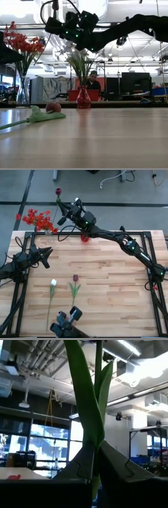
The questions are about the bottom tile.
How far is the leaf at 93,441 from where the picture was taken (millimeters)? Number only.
101
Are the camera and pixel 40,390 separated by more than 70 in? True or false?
true
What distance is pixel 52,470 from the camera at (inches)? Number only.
177.4
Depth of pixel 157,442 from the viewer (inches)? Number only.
175.9
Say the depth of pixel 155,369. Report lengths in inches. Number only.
95.6
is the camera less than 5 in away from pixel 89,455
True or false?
true
